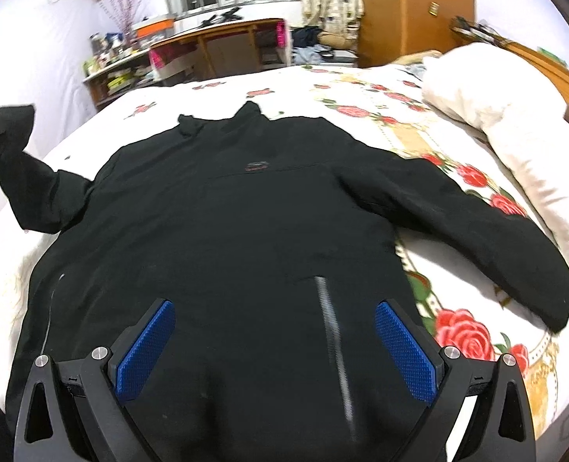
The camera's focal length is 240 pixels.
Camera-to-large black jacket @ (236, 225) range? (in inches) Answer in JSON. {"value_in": 10.7}
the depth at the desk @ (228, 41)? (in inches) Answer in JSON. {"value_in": 55.8}
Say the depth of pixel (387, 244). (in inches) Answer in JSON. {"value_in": 9.9}
